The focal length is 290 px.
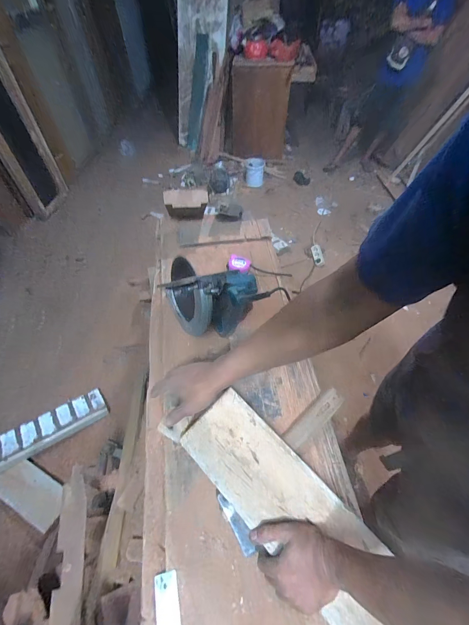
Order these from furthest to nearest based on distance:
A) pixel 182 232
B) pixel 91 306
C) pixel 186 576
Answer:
1. pixel 91 306
2. pixel 182 232
3. pixel 186 576

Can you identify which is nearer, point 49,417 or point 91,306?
point 49,417

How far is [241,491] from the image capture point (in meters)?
0.499

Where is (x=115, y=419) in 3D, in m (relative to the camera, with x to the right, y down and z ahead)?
(-0.610, 0.546, 1.464)

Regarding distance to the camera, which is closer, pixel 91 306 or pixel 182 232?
pixel 182 232

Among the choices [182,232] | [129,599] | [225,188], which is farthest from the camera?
[225,188]

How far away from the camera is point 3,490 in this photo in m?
1.219

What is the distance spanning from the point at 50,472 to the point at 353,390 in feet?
4.804

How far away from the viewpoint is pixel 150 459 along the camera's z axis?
0.622 m

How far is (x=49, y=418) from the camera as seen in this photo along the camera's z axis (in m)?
1.356

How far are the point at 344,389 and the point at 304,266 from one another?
94.9 centimetres

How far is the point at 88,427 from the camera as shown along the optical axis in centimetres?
141.0

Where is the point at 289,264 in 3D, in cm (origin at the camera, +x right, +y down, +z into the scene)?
(39.5, -34.4, 204.4)

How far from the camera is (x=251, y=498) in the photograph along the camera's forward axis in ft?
1.626

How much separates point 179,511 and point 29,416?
127.5 centimetres

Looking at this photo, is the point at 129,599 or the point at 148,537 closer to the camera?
the point at 148,537

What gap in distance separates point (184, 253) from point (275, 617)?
87.5 centimetres

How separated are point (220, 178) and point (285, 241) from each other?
889 millimetres

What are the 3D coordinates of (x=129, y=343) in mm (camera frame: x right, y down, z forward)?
(-627, 186, 1713)

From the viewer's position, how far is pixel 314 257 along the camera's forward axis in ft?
6.924

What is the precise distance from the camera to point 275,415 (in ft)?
2.147

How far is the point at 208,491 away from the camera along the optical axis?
1.864ft

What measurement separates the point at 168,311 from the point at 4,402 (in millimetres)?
1222
